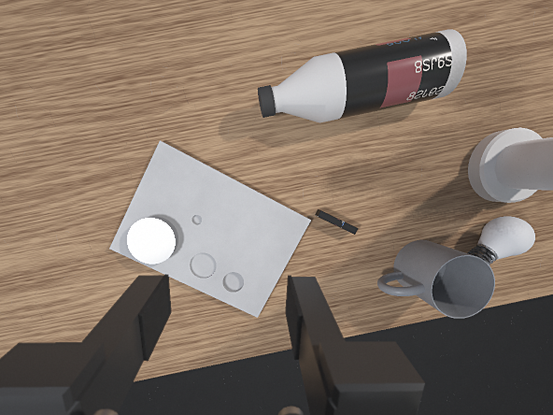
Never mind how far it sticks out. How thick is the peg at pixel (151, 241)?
54 mm
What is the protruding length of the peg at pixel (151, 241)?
15 mm
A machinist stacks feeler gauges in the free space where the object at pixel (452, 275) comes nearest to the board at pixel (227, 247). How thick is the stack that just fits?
105 mm
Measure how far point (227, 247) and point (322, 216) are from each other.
122 mm
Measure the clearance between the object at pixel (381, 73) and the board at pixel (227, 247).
77 mm
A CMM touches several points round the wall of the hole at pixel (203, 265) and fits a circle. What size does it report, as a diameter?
33 mm
